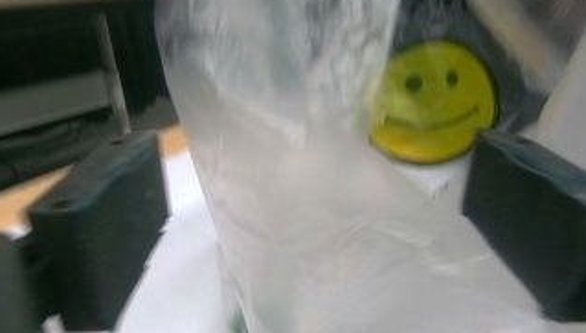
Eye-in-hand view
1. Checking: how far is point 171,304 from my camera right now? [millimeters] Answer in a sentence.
Point 171,304 appears at a camera distance of 301mm.
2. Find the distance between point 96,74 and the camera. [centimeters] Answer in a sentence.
The depth of point 96,74 is 167.2cm.
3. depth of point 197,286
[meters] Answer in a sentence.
Seen from the camera, point 197,286 lies at a depth of 0.316m.
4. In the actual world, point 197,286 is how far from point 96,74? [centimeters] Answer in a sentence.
The 3D distance between point 197,286 and point 96,74 comes to 161.7cm.
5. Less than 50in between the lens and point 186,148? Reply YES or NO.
YES.
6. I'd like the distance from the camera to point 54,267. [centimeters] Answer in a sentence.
In camera coordinates, point 54,267 has a depth of 6.9cm.
